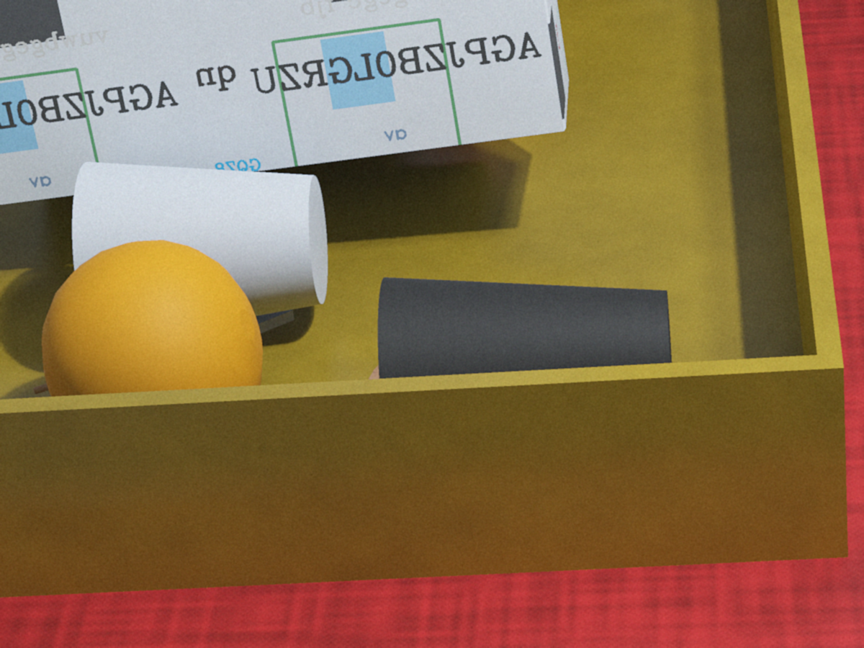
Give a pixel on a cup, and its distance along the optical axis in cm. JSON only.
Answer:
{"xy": [214, 222], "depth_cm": 100.6}

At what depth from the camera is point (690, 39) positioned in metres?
1.201

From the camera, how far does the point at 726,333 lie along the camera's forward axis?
3.332 ft

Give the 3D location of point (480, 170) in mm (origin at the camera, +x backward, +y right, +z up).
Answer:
(-1129, 20, 62)

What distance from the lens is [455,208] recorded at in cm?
110.6

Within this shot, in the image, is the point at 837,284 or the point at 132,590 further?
the point at 837,284

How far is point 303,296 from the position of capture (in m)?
1.017

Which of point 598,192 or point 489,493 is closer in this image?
point 489,493

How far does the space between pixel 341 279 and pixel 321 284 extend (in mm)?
41

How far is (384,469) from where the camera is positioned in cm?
89.8

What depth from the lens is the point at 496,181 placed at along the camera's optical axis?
3.677 ft

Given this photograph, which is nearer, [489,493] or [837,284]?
[489,493]

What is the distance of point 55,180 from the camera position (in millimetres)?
1060

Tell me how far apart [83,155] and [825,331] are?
314 mm

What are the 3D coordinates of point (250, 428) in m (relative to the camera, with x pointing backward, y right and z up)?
(-0.892, -0.058, -0.033)

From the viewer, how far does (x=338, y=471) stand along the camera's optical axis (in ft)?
2.951

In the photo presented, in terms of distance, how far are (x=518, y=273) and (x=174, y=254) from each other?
0.162 metres
